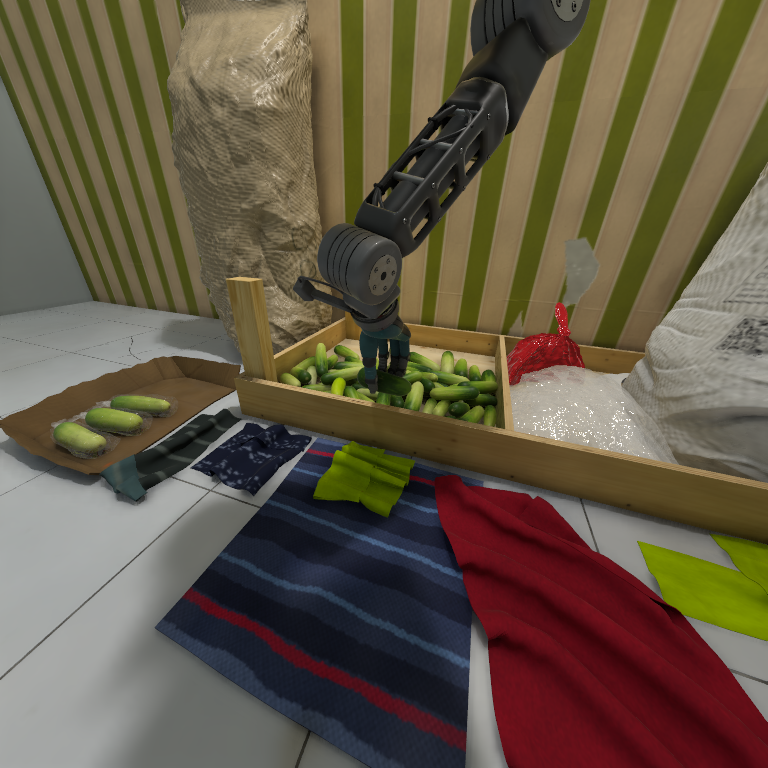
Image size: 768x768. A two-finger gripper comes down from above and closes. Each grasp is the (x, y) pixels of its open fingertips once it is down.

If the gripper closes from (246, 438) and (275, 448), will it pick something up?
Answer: Yes

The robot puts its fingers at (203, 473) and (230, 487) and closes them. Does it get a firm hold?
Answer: No

